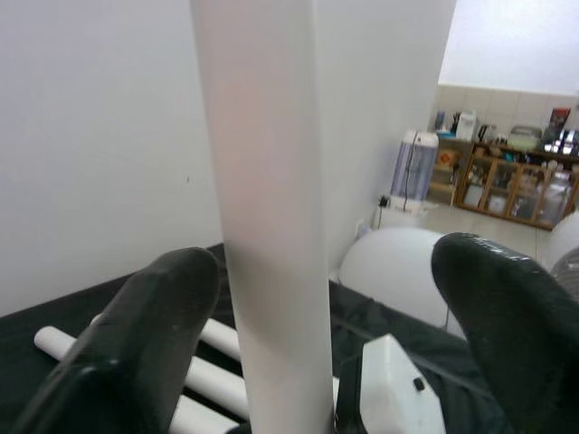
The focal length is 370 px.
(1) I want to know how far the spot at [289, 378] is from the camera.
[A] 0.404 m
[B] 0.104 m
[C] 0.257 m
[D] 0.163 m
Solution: [B] 0.104 m
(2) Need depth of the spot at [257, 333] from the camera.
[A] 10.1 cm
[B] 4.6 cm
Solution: [A] 10.1 cm
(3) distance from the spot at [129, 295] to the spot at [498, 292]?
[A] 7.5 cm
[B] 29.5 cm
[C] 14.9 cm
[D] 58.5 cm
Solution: [A] 7.5 cm
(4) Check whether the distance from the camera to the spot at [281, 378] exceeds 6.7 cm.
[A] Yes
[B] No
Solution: [A] Yes
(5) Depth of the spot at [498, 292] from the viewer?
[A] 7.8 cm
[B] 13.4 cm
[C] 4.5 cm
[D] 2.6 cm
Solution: [A] 7.8 cm
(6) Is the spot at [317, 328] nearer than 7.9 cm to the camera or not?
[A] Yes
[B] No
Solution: [B] No
